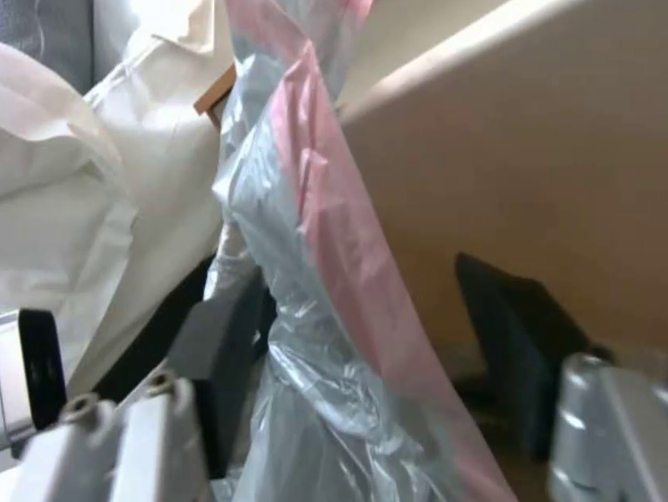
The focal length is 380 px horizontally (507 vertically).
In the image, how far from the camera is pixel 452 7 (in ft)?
0.83

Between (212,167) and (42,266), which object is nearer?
(42,266)

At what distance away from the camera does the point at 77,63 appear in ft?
1.90

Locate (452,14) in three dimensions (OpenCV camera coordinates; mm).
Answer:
(79, -118, 255)

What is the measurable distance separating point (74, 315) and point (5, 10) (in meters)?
0.35

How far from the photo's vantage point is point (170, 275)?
49.2cm

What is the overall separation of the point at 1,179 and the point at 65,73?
10.59 inches

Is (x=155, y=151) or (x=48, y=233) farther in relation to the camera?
(x=155, y=151)

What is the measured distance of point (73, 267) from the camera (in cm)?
39.4

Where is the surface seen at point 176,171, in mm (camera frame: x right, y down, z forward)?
(-208, -78, 508)

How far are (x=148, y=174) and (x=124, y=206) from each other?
0.09 m

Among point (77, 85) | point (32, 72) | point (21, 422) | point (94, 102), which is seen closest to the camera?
point (21, 422)

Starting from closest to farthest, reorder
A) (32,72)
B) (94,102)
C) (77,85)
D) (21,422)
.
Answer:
(21,422) < (32,72) < (94,102) < (77,85)

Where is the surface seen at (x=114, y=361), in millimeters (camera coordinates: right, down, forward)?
(-256, 97, 447)

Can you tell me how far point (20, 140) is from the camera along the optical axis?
0.33 m

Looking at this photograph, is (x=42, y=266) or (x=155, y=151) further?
(x=155, y=151)

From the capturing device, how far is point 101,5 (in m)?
0.59

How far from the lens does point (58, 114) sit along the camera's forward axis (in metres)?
0.35

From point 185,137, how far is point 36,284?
0.724ft

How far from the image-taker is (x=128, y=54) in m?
0.57

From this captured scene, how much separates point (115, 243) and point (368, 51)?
30.5 centimetres

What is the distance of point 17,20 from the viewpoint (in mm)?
503

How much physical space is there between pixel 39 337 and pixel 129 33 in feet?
1.78
